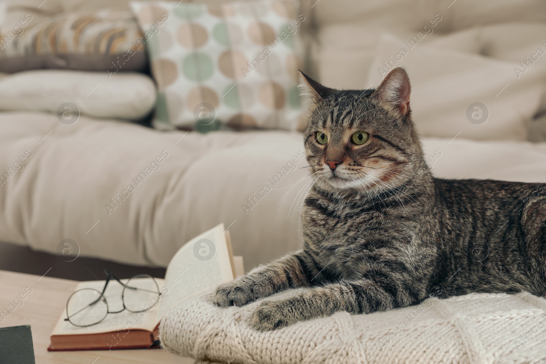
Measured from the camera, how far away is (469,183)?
85 centimetres

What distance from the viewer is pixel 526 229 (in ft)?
2.40

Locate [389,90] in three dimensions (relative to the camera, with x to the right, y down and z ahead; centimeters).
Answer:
(22, -17, 74)

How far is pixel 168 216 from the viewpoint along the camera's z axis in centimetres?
122

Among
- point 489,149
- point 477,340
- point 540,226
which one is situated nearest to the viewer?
point 477,340

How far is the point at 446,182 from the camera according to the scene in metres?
0.86

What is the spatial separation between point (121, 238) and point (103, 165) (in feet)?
0.83

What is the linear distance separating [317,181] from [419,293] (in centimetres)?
28

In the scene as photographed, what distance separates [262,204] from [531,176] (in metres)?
0.71

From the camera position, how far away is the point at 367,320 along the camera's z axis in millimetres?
599

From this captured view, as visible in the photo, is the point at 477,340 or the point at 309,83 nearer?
the point at 477,340

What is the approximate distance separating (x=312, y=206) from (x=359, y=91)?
0.86ft

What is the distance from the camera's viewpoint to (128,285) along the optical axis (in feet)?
3.19

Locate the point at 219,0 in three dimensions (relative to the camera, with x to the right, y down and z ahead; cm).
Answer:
(-25, -85, 185)

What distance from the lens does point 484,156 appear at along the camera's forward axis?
3.75 feet

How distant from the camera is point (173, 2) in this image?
1757 millimetres

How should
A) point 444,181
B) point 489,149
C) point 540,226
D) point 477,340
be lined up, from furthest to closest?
point 489,149 > point 444,181 > point 540,226 > point 477,340

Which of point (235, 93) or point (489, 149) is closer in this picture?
point (489, 149)

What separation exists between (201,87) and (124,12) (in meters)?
0.53

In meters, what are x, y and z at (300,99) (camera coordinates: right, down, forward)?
(0.11, -0.35, 1.66)

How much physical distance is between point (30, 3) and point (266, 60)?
4.39 ft

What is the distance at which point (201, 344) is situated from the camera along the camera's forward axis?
0.61 meters

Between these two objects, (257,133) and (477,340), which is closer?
(477,340)
